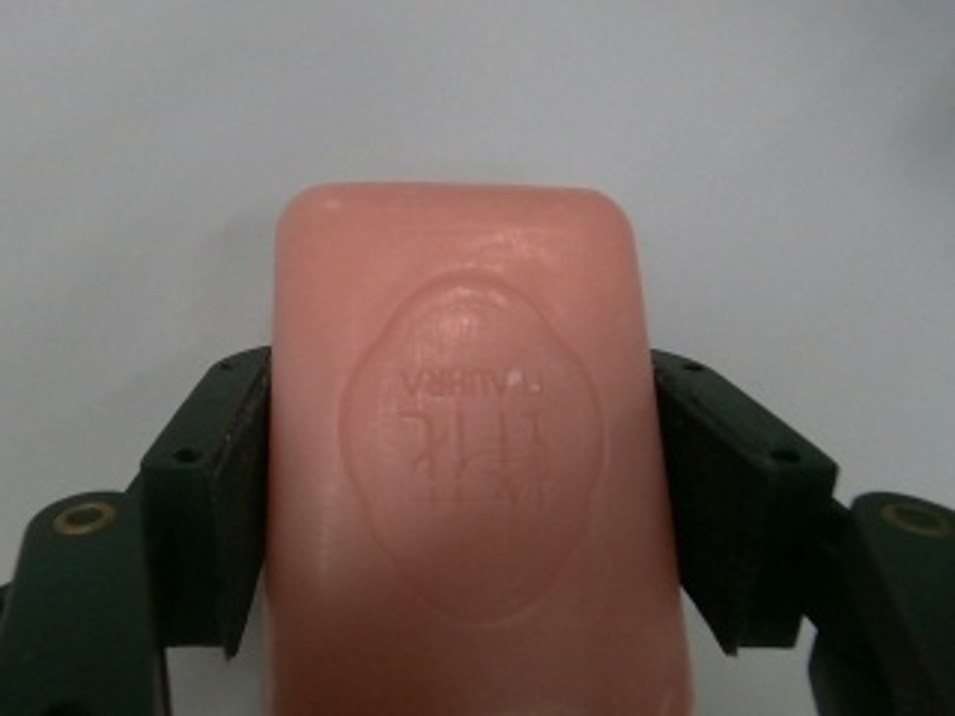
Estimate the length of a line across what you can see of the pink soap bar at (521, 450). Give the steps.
Real span ~ 4.8 cm
Edges: (273, 450), (658, 450)
Span in the image = 658 - 273 = 385 px
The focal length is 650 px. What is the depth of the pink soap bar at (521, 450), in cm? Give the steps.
Depth = focal length * real span / span in the image = 650 * 4.8 / 385 = 8.1 cm
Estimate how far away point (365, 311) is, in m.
0.082
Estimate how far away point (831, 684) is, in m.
0.066
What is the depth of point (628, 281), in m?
0.087
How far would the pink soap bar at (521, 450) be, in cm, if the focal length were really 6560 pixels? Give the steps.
Depth = focal length * real span / span in the image = 6560 * 4.8 / 385 = 81.8 cm
